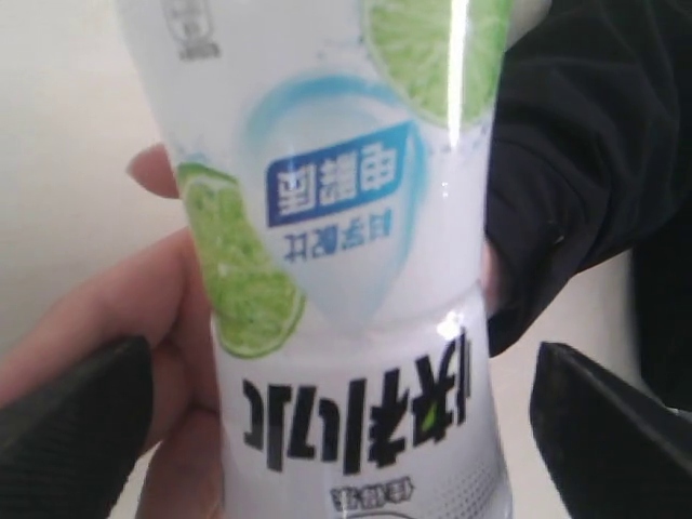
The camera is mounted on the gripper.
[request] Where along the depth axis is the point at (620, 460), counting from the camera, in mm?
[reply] 88mm.
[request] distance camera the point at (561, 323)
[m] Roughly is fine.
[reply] 0.39m.
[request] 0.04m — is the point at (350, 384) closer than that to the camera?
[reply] No.
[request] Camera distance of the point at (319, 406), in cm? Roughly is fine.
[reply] 9cm.
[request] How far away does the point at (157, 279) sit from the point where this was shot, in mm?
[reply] 118mm.
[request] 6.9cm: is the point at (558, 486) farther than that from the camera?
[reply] Yes.
